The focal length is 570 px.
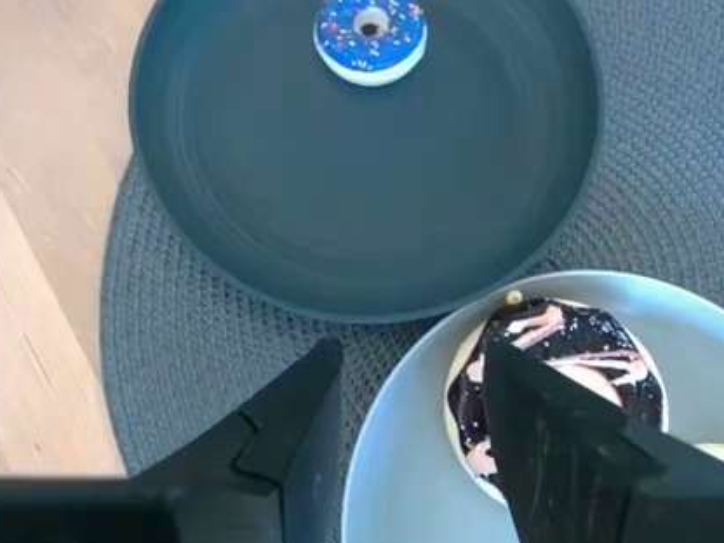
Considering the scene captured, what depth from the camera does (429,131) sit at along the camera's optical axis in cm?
25.4

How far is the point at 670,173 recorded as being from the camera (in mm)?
260

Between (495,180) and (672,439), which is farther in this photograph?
(495,180)

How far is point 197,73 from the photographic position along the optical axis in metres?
0.251

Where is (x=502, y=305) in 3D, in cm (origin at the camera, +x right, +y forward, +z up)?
(5.5, 22.2, -1.4)

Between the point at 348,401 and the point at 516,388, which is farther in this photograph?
the point at 348,401

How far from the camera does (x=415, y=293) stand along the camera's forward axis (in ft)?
0.752

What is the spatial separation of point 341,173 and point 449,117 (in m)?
0.055

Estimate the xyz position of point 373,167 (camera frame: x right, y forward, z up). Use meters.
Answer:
(0.005, 0.251, 0.046)

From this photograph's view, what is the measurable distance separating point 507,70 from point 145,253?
182 millimetres

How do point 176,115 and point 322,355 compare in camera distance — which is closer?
point 322,355

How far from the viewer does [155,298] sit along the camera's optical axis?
0.799 feet

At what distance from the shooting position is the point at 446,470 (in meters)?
0.223

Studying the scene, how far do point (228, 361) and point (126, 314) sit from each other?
4.9cm

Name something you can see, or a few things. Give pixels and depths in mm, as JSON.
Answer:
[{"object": "dark plate", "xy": [211, 216], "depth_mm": 237}, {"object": "round grey mat", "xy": [679, 199], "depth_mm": 257}, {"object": "blue-iced mini donut", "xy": [369, 28], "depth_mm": 250}]

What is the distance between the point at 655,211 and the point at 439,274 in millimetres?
108

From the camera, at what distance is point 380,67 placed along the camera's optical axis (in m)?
0.245

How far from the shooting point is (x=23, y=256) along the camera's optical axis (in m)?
0.247
